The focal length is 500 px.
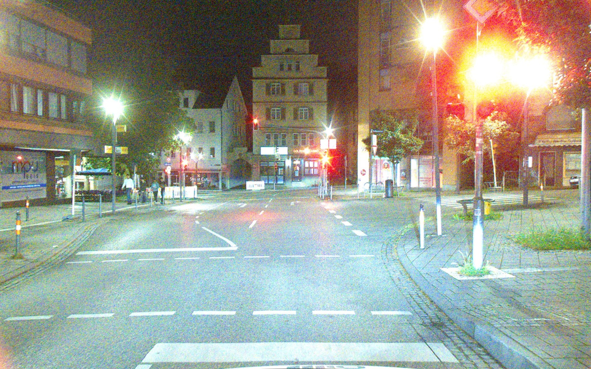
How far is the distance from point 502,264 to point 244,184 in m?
63.8

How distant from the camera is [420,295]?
6.73 meters

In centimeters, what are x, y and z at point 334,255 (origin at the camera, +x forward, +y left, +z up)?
(1011, -70, -143)

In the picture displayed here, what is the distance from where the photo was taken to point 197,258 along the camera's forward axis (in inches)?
387

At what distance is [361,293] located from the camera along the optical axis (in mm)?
6797

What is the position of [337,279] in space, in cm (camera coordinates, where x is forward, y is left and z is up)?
(766, -57, -144)

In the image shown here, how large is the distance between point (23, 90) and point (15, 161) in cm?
421

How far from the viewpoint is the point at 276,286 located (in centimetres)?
724

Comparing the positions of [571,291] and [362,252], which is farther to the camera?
[362,252]

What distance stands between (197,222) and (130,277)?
10.6 meters

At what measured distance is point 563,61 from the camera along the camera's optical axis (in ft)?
18.4

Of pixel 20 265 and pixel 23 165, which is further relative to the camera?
pixel 23 165

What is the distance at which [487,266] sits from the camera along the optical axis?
7906mm

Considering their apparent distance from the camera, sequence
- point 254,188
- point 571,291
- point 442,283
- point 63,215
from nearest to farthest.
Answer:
point 571,291 → point 442,283 → point 63,215 → point 254,188

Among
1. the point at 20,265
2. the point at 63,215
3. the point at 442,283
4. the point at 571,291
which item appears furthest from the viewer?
the point at 63,215

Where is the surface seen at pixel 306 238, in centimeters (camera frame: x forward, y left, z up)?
(1299, -15, -142)

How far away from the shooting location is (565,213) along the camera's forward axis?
1609 centimetres

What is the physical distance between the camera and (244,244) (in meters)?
11.9

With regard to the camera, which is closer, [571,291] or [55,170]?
[571,291]

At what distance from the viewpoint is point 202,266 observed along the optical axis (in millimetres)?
8987

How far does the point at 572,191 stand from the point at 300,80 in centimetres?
4227

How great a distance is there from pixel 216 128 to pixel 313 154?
1256 cm

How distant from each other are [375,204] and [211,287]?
1931 cm
